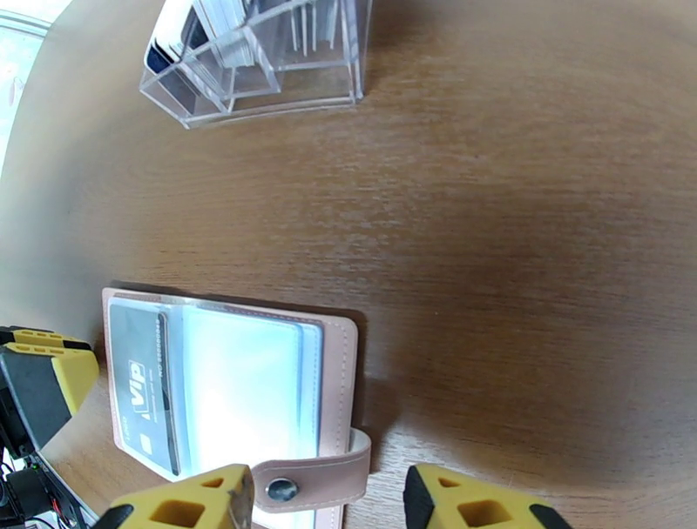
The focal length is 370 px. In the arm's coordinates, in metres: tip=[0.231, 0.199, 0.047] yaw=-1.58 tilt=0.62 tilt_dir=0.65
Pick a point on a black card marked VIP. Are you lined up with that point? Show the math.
Black card marked VIP: at (140, 384)
Spot straight below the gripper: (393, 421)
Offset right in the image ≈ -0.132 m
Offset up in the image ≈ -0.002 m
Image right, in the arm's axes = (cos(yaw), sin(yaw)) = (cos(-1.58), sin(-1.58)) = (-0.009, -1.000)
Image up, in the arm's axes = (-sin(yaw), cos(yaw)) = (1.000, -0.009)
Move = offset right × image right + offset up × image up = -0.132 × (-0.009, -1.000) + (-0.002) × (1.000, -0.009) = (-0.001, 0.132) m
Goal = tip + move = (0.231, 0.199) + (-0.001, 0.132) = (0.230, 0.331) m
Length of the move = √((-0.001)² + 0.132²) = 0.132 m
Lined up (within 0.02 m)? 0.132 ≥ 0.02, so no
